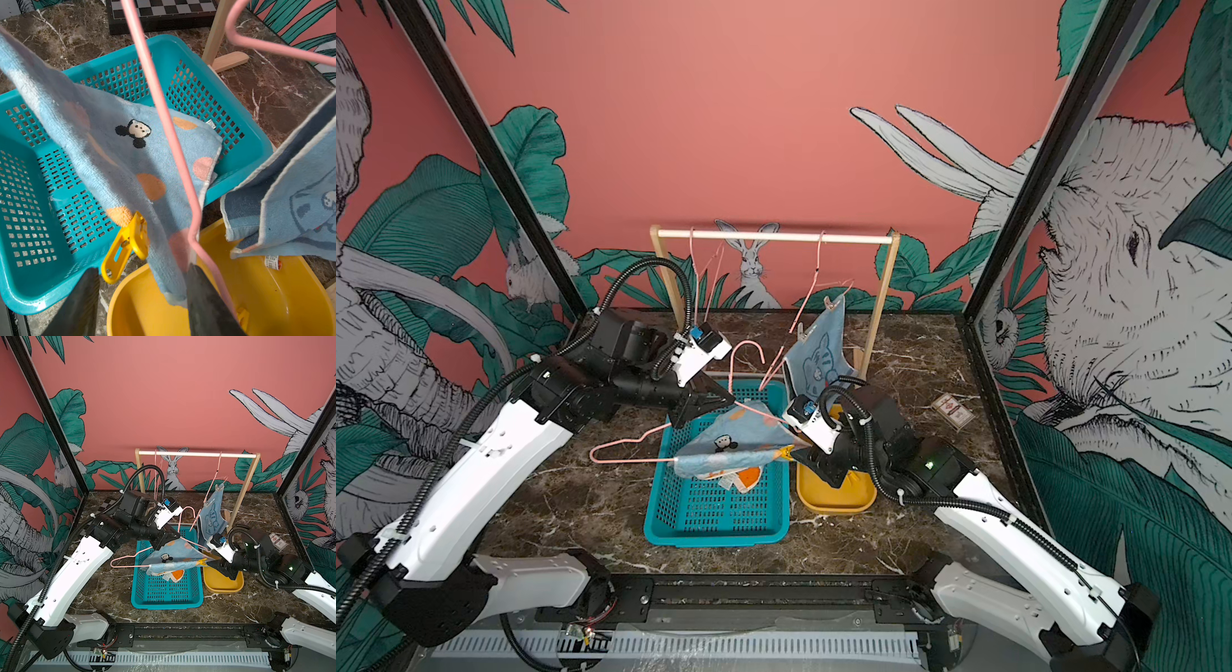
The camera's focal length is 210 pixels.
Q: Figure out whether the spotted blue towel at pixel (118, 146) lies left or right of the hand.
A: left
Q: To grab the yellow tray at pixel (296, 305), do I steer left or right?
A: right
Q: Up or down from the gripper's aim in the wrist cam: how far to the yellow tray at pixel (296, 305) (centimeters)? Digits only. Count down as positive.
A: +19.4
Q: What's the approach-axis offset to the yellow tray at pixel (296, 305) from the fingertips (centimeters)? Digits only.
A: 10.2
